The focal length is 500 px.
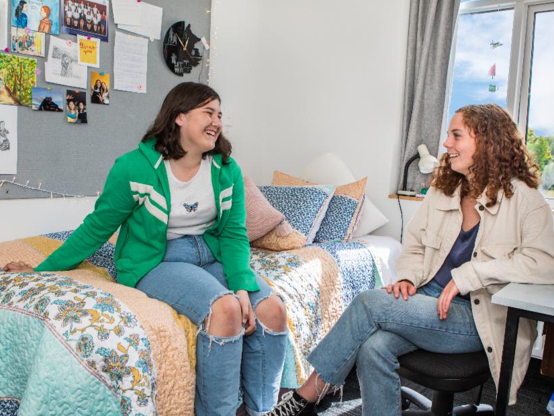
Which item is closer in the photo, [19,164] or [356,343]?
[356,343]

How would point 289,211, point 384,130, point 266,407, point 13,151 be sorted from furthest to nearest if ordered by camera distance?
point 384,130
point 289,211
point 13,151
point 266,407

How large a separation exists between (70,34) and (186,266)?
4.32ft

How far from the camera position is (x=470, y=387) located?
143 centimetres

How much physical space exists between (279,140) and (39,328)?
2.40 m

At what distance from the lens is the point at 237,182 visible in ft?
6.14

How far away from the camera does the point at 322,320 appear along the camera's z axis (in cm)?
212

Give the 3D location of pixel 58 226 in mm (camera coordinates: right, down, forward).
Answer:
(-1045, 87, 2355)

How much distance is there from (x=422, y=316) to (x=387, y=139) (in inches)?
68.4

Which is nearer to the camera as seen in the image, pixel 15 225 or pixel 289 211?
pixel 15 225

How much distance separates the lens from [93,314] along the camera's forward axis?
1347mm

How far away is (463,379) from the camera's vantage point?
1.40 metres

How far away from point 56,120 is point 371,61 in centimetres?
186

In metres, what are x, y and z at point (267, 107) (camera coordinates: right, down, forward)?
(-0.07, -0.71, 3.53)

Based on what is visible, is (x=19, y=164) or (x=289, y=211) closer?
(x=19, y=164)

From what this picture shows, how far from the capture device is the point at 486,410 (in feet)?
6.21

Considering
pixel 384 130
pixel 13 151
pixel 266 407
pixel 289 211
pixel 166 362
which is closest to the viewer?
pixel 166 362

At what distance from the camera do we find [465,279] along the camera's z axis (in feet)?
4.80

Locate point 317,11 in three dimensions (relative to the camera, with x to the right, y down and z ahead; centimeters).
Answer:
(27, -128, 328)

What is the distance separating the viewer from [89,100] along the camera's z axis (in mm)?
2376

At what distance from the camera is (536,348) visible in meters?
2.56

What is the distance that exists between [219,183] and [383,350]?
0.79 metres

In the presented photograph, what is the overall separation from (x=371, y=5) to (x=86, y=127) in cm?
185
